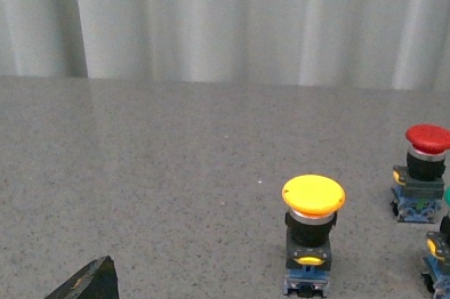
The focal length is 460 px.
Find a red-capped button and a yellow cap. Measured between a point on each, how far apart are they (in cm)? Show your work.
Red-capped button: pixel (430, 139), depth ≈ 35.1 cm
Yellow cap: pixel (311, 194), depth ≈ 27.9 cm
Offset in the image plane ≈ 10.9 cm
Depth offset = 35.1 - 27.9 = 7.2 cm
Straight-line distance = sqrt(offset in the image plane^2 + depth offset^2) = sqrt(10.9^2 + 7.2^2) = 13.1 cm
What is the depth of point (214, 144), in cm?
50.6
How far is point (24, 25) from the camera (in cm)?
64.8
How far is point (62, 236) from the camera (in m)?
0.355
